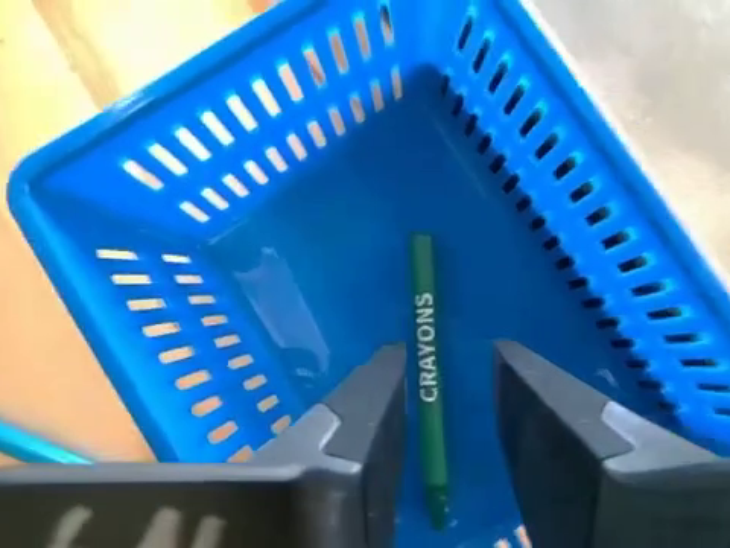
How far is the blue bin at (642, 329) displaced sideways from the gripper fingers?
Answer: Right 5.0 centimetres.
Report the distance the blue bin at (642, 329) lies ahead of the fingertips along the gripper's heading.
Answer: About 1.8 centimetres.
